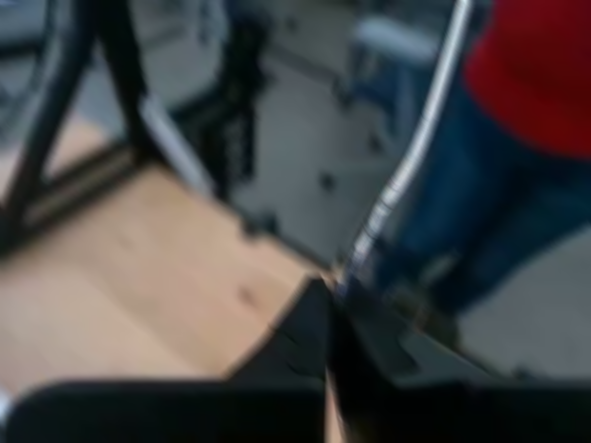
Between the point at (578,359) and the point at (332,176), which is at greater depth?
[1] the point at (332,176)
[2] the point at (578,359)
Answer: 1
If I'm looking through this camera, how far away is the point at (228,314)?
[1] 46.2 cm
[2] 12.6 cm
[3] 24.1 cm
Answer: 1
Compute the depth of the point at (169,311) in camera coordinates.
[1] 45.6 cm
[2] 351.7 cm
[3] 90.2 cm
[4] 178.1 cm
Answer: 1
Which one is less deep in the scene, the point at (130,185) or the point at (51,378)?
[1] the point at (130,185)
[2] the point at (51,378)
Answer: 2
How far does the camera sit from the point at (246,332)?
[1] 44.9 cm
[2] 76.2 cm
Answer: 1
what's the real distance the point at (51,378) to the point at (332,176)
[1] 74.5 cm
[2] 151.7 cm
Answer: 2
